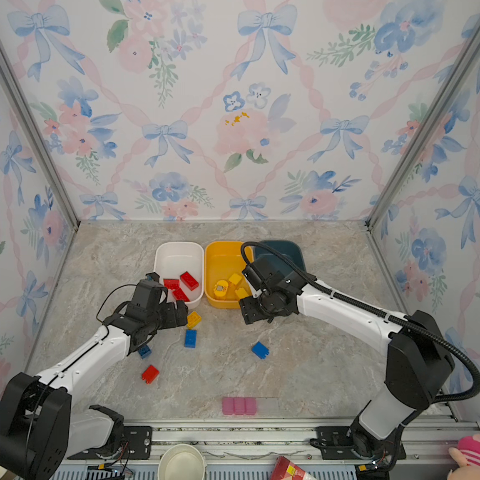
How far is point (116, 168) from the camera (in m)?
1.083
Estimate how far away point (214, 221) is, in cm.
123.4
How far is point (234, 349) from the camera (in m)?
0.908
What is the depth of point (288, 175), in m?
1.108
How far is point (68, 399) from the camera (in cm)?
42.8
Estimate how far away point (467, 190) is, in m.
0.820
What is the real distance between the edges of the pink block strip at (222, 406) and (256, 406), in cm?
9.1
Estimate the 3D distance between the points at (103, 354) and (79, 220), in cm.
84.7
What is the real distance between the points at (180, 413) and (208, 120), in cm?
84.0
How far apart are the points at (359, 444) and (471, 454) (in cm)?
26.2
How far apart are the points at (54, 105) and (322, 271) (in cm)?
100.4
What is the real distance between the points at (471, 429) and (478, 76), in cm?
89.8
